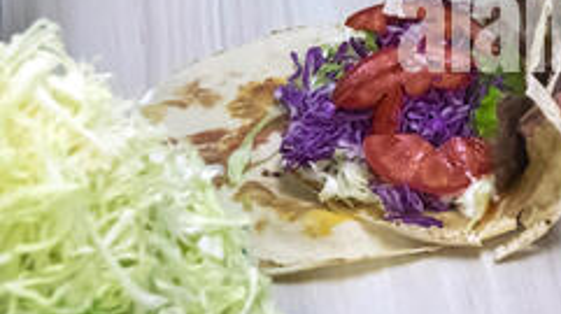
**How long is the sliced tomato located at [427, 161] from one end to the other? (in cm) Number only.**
6.2

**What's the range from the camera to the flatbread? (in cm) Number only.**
95.4

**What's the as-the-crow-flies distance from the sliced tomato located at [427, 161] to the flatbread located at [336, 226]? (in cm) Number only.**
5.4

